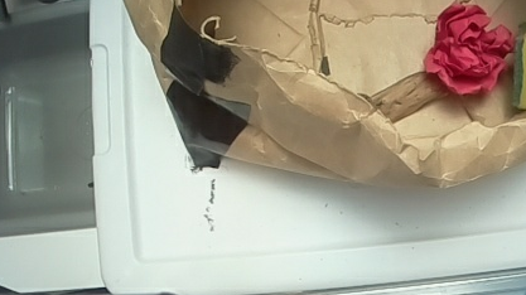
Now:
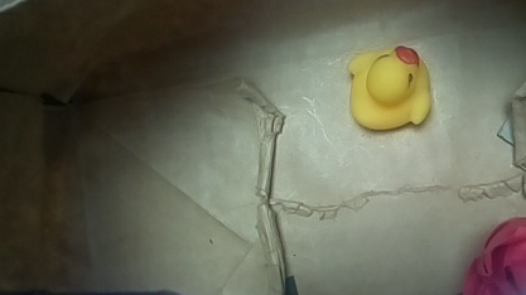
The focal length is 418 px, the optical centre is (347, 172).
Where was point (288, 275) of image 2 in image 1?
[323, 55]
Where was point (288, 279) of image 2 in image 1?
[323, 58]
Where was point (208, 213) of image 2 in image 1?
[278, 19]
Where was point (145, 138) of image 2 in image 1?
out of view
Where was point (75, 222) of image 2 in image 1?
[193, 18]
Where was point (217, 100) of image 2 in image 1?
out of view
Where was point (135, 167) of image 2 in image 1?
out of view
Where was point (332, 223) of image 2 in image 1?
[352, 29]
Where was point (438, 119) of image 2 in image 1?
out of view
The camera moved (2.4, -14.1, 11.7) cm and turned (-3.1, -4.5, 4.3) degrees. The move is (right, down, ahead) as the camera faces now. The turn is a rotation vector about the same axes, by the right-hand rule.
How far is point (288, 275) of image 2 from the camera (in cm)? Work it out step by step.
Match in image 1: (323, 55)
Lens distortion: small
Corrected for the turn = (323, 55) rotated by (3.1, 4.5, -4.3) degrees = (346, 31)
Shift in y = 31 - 275 = -244 px
Pixels from centre = 31 - 172 = -141 px
Depth = (focal length * move down - pixels from centre * move ahead) / shift = (418 * (-14.1) - (-141) * 11.7) / (-244) = (-5893.8 - (-1649.7)) / (-244) = -4244.1 / (-244) = 17.4 cm
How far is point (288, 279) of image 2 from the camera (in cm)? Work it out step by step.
Match in image 1: (323, 58)
Lens distortion: small
Corrected for the turn = (323, 58) rotated by (3.1, 4.5, -4.3) degrees = (346, 35)
Shift in y = 35 - 279 = -244 px
Pixels from centre = 35 - 172 = -137 px
Depth = (focal length * move down - pixels from centre * move ahead) / shift = (418 * (-14.1) - (-137) * 11.7) / (-244) = (-5893.8 - (-1602.9)) / (-244) = -4290.9 / (-244) = 17.6 cm
